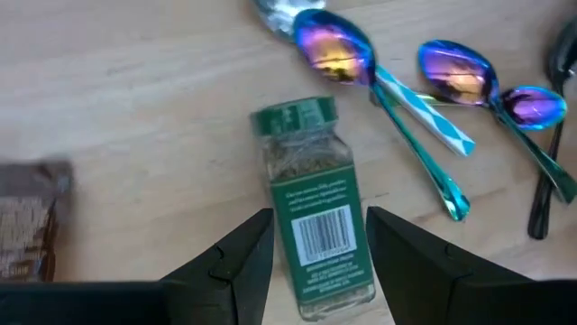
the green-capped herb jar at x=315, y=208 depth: 13.7 centimetres.
